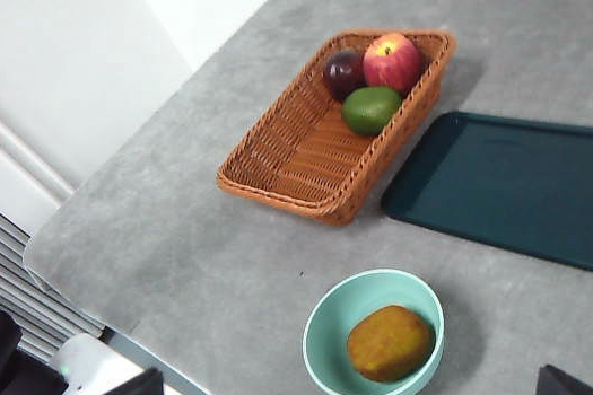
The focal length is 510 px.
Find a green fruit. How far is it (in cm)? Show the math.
Position in the image: (369, 106)
Endpoints: (352, 129), (385, 87)
Size in the image = √((385 - 352)² + (129 - 87)²) = 53 px
Real size ≈ 6.0 cm
Distance from the camera = focal length × real size / size in the image = 510 × 6.0 / 53 = 57.7 cm
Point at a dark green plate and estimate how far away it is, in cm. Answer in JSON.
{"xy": [581, 196], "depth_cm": 47.4}
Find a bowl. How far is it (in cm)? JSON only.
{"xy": [365, 292], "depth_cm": 45.7}
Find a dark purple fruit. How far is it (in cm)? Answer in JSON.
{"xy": [342, 69], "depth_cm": 62.4}
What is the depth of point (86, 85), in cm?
139.5
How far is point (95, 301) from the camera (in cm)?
63.9
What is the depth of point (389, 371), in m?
0.412
